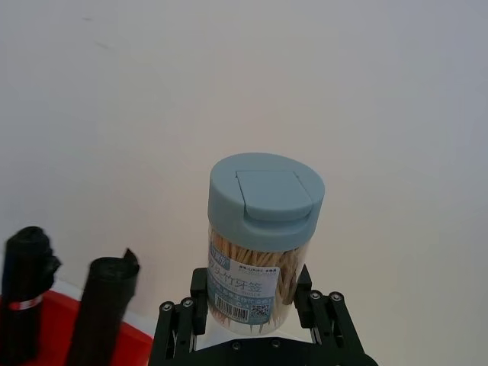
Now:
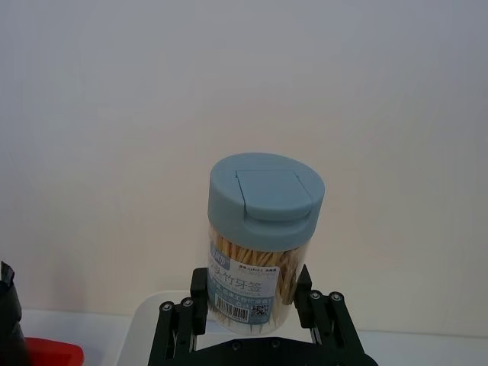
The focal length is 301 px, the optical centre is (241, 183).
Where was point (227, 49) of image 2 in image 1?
[342, 140]
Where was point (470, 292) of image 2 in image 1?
out of view
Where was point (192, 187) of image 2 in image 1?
hidden
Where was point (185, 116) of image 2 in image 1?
hidden
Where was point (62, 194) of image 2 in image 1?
[170, 209]
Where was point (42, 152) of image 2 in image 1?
[171, 173]
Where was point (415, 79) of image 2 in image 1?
[485, 201]
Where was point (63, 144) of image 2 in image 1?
[190, 172]
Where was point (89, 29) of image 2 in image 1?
[247, 100]
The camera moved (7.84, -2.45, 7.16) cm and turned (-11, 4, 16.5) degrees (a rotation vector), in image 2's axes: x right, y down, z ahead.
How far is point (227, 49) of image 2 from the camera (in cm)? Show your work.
In image 1: (342, 140)
Lens distortion: small
Corrected for the turn = (342, 140) rotated by (11, -4, -16.5) degrees = (299, 55)
Shift in x = 299 - 227 = 72 px
Pixels from centre = 299 - 241 = 58 px
Depth = (focal length * move right - pixels from centre * move ahead) / shift = (301 * 7.84 - 58 * 7.16) / 72 = (2359.84 - 415.28) / 72 = 1944.56 / 72 = 27.0 cm
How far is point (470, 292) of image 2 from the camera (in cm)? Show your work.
In image 1: out of view, so can't triangulate
Estimated depth: about 40.4 cm
